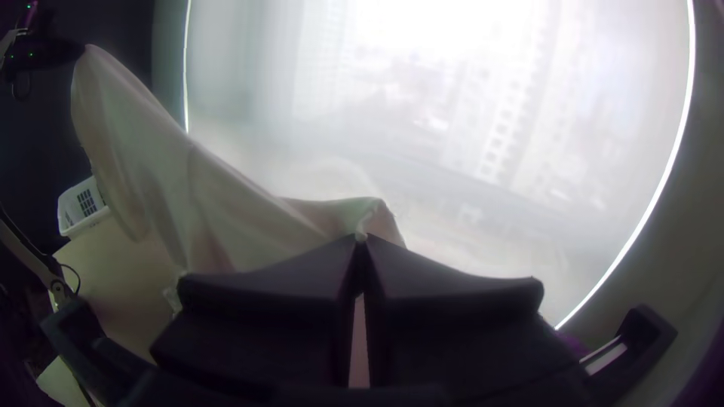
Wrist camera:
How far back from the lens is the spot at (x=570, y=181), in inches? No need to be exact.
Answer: I'd estimate 20in.
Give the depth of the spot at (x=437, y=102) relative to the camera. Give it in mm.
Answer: The spot at (x=437, y=102) sits about 556mm away.
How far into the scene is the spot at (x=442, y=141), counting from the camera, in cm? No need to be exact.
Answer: Looks like 59cm.
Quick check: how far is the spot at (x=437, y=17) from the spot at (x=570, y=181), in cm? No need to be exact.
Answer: About 51cm.
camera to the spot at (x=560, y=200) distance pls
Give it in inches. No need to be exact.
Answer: It's 21in away.
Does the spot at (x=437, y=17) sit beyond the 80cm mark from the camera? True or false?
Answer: false
